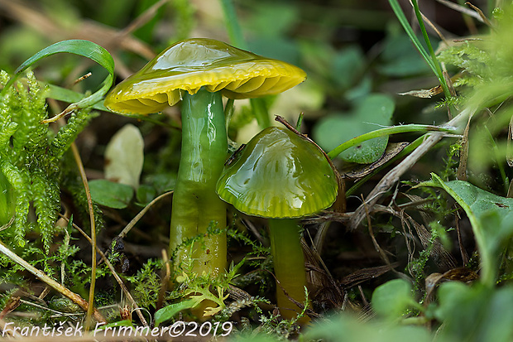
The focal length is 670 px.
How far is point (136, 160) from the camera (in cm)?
12.6
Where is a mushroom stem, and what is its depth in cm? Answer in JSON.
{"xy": [199, 185], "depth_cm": 10.1}
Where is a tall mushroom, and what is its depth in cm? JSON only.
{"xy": [201, 127], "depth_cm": 10.3}
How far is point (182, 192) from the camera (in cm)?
10.2
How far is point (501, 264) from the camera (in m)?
0.09
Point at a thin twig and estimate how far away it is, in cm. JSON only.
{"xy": [93, 230], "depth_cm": 10.2}
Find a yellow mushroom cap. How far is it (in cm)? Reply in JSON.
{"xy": [201, 73], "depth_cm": 9.2}
